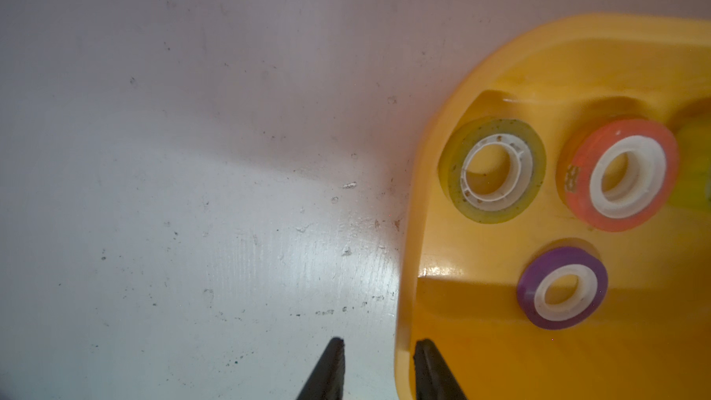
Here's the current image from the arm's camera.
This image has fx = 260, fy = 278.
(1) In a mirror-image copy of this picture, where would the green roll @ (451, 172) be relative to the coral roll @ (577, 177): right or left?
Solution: right
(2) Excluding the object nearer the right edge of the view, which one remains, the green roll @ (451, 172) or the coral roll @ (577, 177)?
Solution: the green roll
